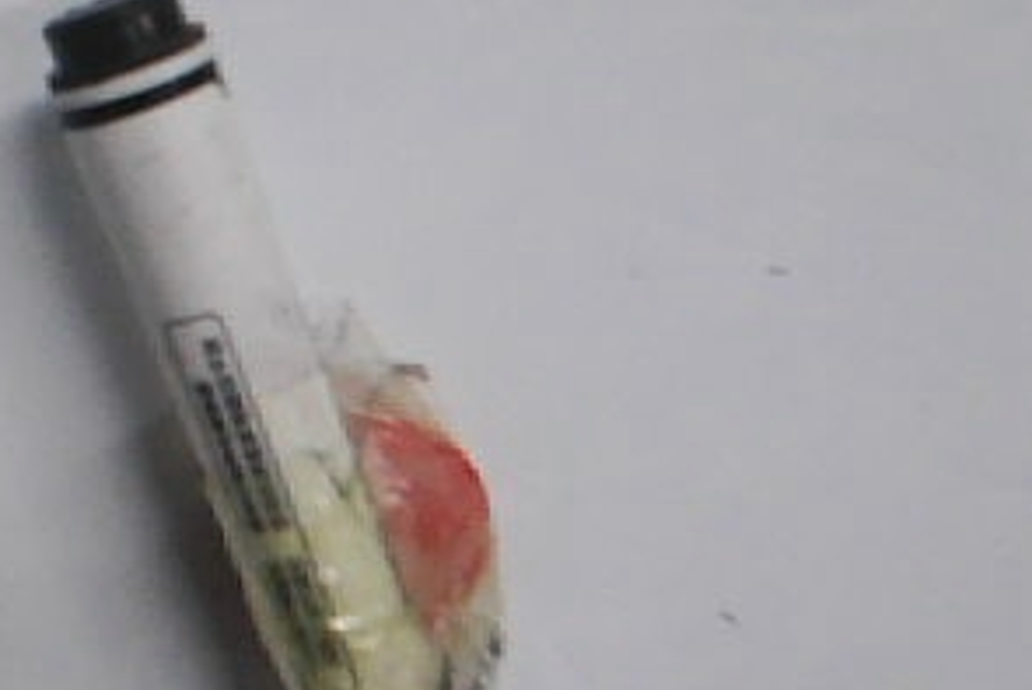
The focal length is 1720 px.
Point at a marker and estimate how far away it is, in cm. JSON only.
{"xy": [155, 141], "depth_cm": 16.0}
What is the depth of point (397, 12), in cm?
18.5
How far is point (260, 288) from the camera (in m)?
0.17
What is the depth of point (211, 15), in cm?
17.8
